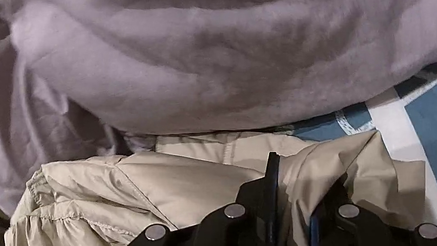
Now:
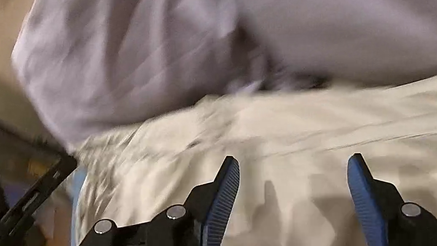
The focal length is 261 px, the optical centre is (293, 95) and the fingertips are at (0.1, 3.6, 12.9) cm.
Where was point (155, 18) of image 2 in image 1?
[23, 106]
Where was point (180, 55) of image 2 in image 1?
[48, 134]
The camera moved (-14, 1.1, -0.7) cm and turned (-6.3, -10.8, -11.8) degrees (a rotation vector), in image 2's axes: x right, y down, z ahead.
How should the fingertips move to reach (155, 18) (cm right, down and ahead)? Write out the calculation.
In image 1: (23, 106)
Lens distortion: too large to triangulate
Depth ≈ 26.1 cm
Right of the camera ≈ -15.9 cm
Down from the camera ≈ -8.9 cm
From the fingertips = (right, down, depth) − fingertips = (-15.9, -8.9, 26.1) − (0.1, 3.6, 12.9) = (-16.0, -12.5, 13.2) cm
Would the fingertips close on that exact spot? no
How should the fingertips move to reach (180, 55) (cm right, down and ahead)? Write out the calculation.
In image 1: (48, 134)
Lens distortion: too large to triangulate
Depth ≈ 28.8 cm
Right of the camera ≈ -13.6 cm
Down from the camera ≈ -4.8 cm
From the fingertips = (right, down, depth) − fingertips = (-13.6, -4.8, 28.8) − (0.1, 3.6, 12.9) = (-13.7, -8.4, 15.9) cm
Would the fingertips close on that exact spot? no
